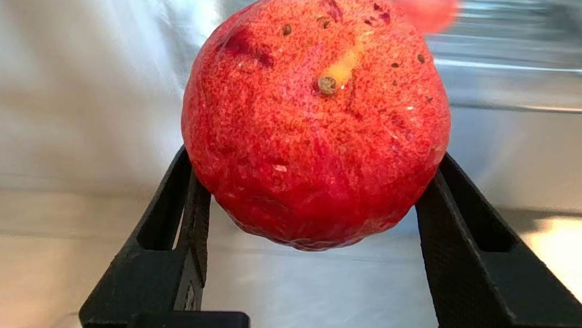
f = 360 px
Next, the distance between the spot at pixel [330, 293] and the spot at pixel [80, 190].
[A] 86.4 centimetres
[B] 146.4 centimetres
Answer:
A
How far apart are the spot at pixel [130, 203] and the spot at pixel [31, 250] in real space, point to point?
[A] 127.2 centimetres
[B] 50.4 centimetres
[C] 80.1 centimetres
[D] 31.7 centimetres
Answer:
D
does the spot at pixel [29, 172] sit further than 200 centimetres away from the lens
[A] Yes
[B] No
Answer:
B
Report the depth value at the spot at pixel [31, 250].
[A] 50.8 centimetres
[B] 110.7 centimetres
Answer:
B
Distance of the spot at pixel [140, 200] relative to the spot at pixel [71, 111]?
[A] 10.7 centimetres
[B] 45.7 centimetres
[C] 22.1 centimetres
Answer:
B
